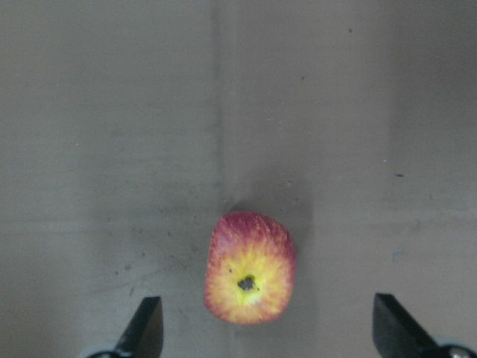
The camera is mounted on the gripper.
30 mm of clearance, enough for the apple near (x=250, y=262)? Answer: no
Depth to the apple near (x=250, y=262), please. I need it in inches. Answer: 8.0 in
